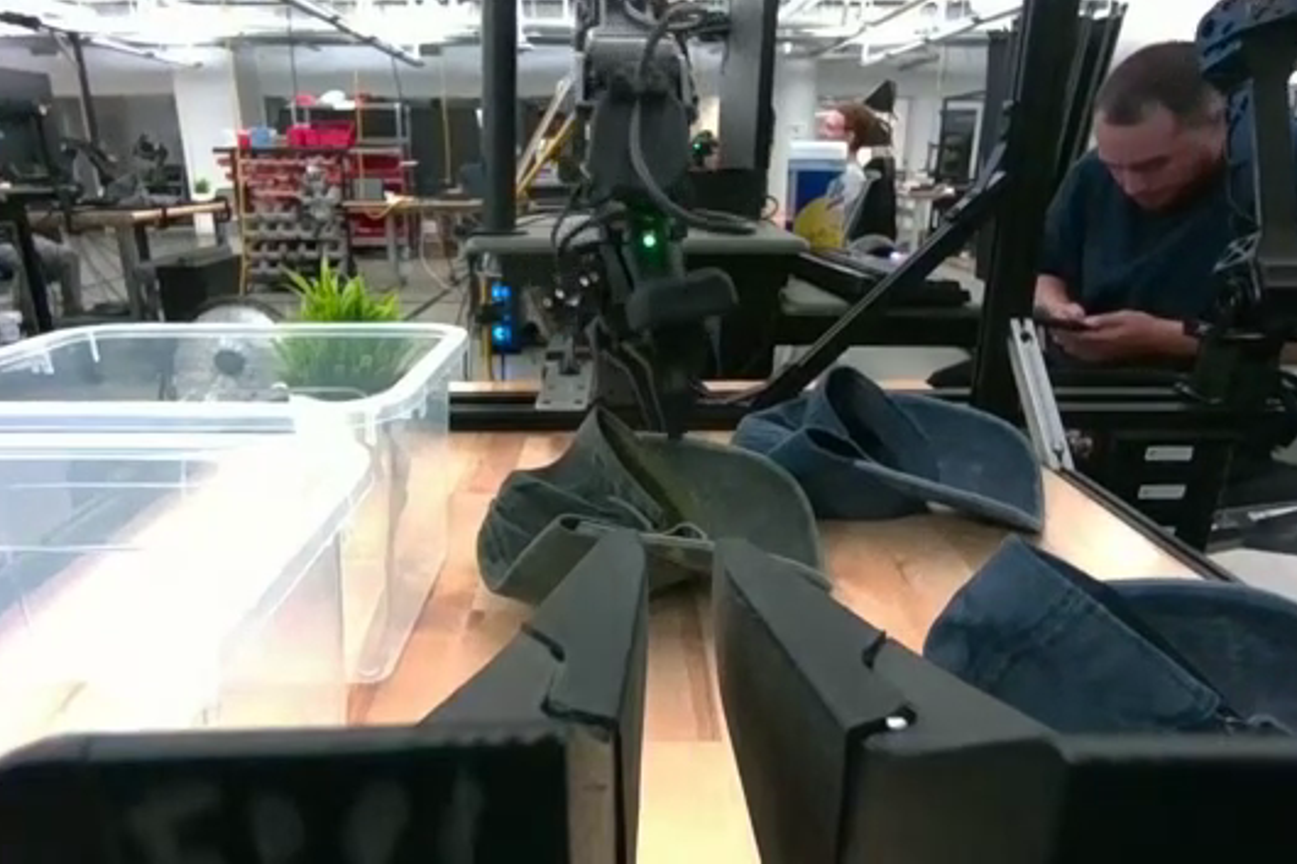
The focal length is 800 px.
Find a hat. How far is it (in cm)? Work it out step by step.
Location: (872, 468)
Opposite edges: (735, 437), (1030, 455)
Size in the image = sqrt((1030 - 735)**2 + (455 - 437)**2) = 296 px
Real size ~ 21.9 cm
Depth = focal length * real size / size in the image = 800 * 21.9 / 296 = 59.2 cm
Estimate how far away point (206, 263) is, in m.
3.159
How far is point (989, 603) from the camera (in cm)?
36.1
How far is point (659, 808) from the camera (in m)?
0.316
